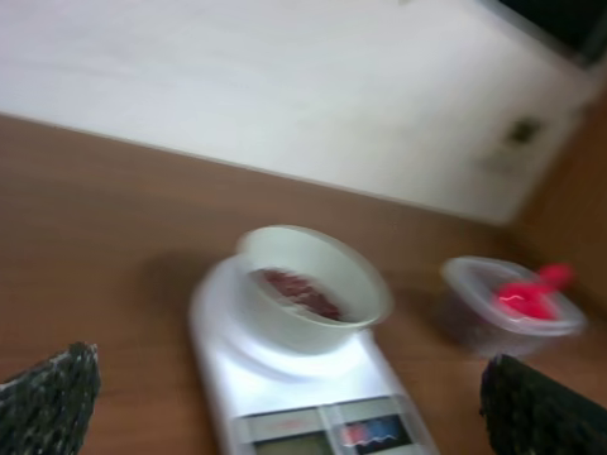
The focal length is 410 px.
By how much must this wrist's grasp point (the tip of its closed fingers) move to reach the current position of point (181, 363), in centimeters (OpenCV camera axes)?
(-8.9, 6.8, 21.0)

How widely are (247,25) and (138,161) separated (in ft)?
0.790

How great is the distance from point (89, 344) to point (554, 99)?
3.220 ft

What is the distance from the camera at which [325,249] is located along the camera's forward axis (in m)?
0.381

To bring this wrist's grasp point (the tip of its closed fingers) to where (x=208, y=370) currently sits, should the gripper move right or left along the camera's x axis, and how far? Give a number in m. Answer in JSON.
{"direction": "left", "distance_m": 0.068}

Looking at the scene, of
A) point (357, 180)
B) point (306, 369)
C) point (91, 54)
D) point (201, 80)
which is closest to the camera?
point (306, 369)

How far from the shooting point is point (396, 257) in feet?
2.017

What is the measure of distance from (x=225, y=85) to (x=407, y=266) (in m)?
0.379

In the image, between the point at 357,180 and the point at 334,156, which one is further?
the point at 357,180

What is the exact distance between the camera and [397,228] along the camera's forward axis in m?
0.734

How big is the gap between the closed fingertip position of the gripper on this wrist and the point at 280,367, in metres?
0.216

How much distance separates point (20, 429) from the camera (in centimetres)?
6.9

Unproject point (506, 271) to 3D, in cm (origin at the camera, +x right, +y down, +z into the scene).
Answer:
(27.1, 5.8, 54.9)

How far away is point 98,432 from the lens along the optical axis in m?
0.240

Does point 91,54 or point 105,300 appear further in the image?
point 91,54

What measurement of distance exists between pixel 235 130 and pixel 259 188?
0.106m

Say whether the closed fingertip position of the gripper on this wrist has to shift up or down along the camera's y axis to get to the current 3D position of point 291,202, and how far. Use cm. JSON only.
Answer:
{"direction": "up", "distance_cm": 7.2}

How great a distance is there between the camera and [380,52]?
671 millimetres

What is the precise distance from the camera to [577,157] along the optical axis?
953mm

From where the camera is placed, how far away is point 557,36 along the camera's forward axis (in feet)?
2.578

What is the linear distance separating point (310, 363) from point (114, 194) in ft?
0.979

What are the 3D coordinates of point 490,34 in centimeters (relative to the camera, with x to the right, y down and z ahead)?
(33.2, -34.4, 73.1)

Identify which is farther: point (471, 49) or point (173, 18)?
point (471, 49)

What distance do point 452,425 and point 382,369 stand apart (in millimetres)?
84

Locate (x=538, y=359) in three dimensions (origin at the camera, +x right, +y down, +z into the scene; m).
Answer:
(0.299, 0.169, 0.523)

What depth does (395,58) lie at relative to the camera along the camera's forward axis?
68.8 centimetres

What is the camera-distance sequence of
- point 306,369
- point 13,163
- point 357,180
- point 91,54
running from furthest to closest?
point 357,180 → point 91,54 → point 13,163 → point 306,369
